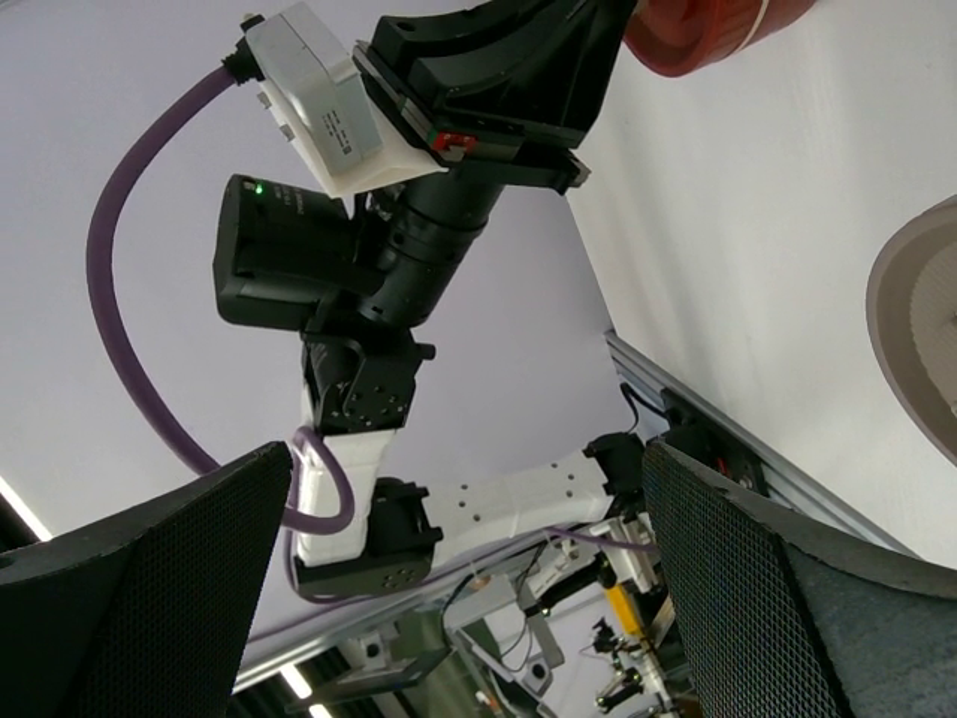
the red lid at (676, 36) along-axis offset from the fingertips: 0.204 m
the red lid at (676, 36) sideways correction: right 0.095 m
